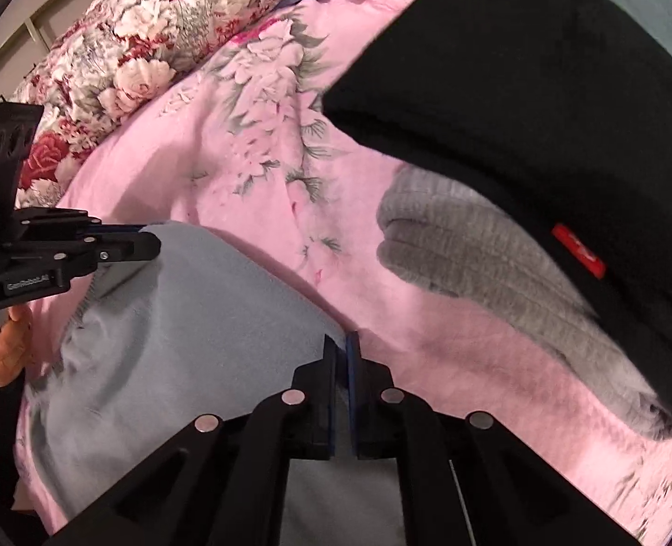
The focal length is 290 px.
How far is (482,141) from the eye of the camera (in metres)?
0.060

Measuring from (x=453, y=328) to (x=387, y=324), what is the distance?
33mm

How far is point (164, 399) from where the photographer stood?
136mm

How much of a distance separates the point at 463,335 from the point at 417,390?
0.034 metres

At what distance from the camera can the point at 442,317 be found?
0.429 ft

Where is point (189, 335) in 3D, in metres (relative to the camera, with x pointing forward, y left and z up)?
(0.145, 0.084, -0.035)

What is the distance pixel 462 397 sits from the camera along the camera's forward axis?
0.118 metres

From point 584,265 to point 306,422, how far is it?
0.297ft

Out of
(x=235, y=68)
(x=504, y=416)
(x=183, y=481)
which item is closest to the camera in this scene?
(x=183, y=481)

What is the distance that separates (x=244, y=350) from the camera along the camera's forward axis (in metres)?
0.137

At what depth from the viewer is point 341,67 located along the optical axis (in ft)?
0.645

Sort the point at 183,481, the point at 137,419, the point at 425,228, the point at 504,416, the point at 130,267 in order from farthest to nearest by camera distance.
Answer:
1. the point at 130,267
2. the point at 137,419
3. the point at 504,416
4. the point at 425,228
5. the point at 183,481

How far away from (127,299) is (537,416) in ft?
0.837

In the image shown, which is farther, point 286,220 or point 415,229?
point 286,220

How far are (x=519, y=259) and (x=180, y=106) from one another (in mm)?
310

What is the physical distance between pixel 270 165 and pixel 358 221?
7.4 centimetres

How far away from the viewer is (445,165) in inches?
2.97

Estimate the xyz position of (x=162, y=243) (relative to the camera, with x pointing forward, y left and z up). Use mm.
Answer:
(159, 111, 18)

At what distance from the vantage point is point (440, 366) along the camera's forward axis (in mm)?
125

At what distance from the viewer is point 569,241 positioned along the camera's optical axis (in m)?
0.059

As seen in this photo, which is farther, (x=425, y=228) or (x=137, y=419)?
(x=137, y=419)

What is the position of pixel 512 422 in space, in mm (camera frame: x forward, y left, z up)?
(108, -87, -75)

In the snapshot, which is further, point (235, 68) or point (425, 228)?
point (235, 68)
